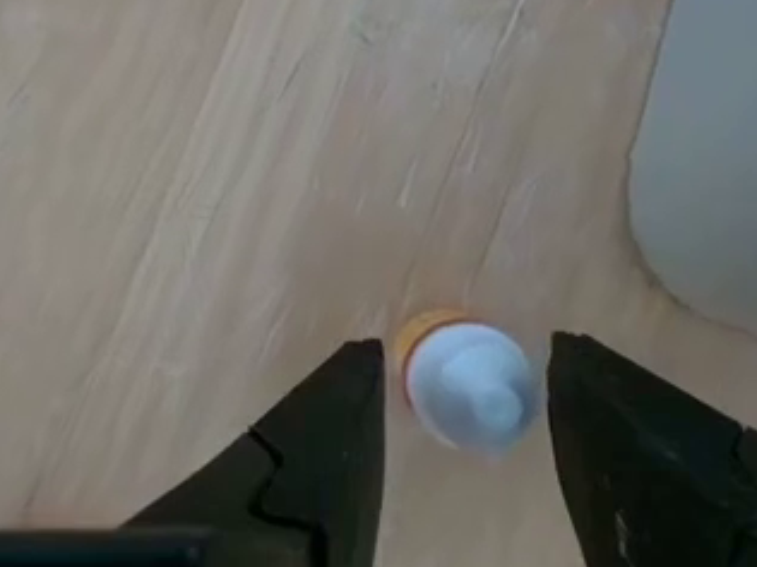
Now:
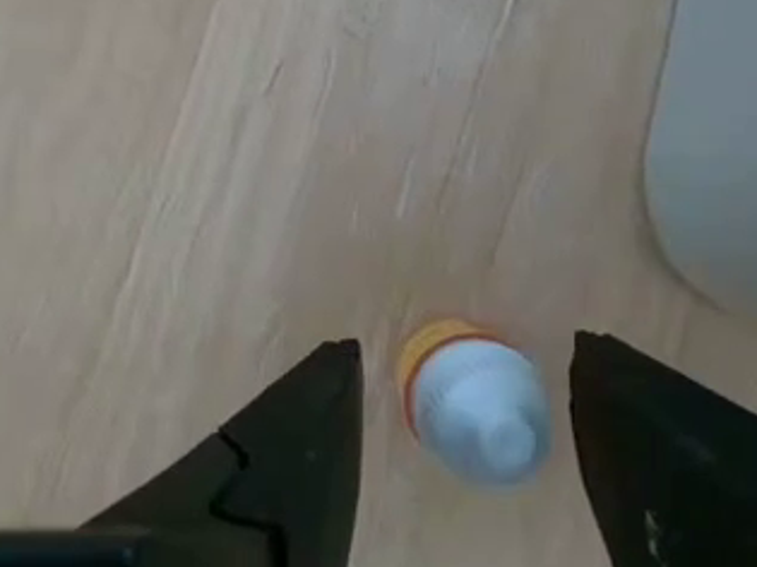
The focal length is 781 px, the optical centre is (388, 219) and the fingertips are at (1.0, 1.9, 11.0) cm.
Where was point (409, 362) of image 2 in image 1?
[407, 341]
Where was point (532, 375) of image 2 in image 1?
[519, 355]
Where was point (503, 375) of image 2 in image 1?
[493, 353]
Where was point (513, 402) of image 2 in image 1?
[502, 375]
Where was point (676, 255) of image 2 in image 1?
[653, 259]
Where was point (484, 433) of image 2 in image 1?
[476, 399]
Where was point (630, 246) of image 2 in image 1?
[612, 248]
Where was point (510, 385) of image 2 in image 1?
[500, 361]
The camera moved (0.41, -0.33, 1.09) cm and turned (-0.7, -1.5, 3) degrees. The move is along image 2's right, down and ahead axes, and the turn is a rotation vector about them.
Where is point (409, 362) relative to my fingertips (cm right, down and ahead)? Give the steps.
Same point in image 1: (407, 341)
Lens distortion: small
With the camera's turn undone = (407, 341) rotated by (0.7, 1.5, -3) degrees = (434, 330)
Disparity in y = 330 − 362 = -32 px
Pixels from centre = 330 − 219 = 111 px
Depth = (focal length × move down − pixels from centre × move ahead) ÷ disparity = (781 × (-0.33) − 111 × 1.09) ÷ (-32) = (-257.73 − 120.99) ÷ (-32) = -378.72 ÷ (-32) = 11.8 cm
Right of the camera = (x − centre x) × depth ÷ focal length = (409 − 388) × 11.8 ÷ 781 = 0.3 cm
Down from the camera = (y − centre y) × depth ÷ focal length = (362 − 219) × 11.8 ÷ 781 = 2.2 cm
From the fingertips = (right, down, depth) − fingertips = (0.3, 2.2, 11.8) − (1.0, 1.9, 11.0) = (-0.7, 0.3, 0.8) cm
Between the fingers? maybe
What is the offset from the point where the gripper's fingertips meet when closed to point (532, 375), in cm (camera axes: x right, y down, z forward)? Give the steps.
Same point in image 1: (519, 355)
Lens distortion: small
With the camera's turn undone = (519, 355) rotated by (0.7, 1.5, -3) degrees = (547, 338)
Disparity in y = 338 − 375 = -37 px
Pixels from centre = 338 − 219 = 119 px
Depth = (focal length × move down − pixels from centre × move ahead) ÷ disparity = (781 × (-0.33) − 119 × 1.09) ÷ (-37) = (-257.73 − 129.71) ÷ (-37) = -387.44 ÷ (-37) = 10.5 cm
Right of the camera = (x − centre x) × depth ÷ focal length = (532 − 388) × 10.5 ÷ 781 = 1.9 cm
Down from the camera = (y − centre y) × depth ÷ focal length = (375 − 219) × 10.5 ÷ 781 = 2.1 cm
From the fingertips = (right, down, depth) − fingertips = (1.9, 2.1, 10.5) − (1.0, 1.9, 11.0) = (0.9, 0.2, -0.5) cm
Between the fingers? yes
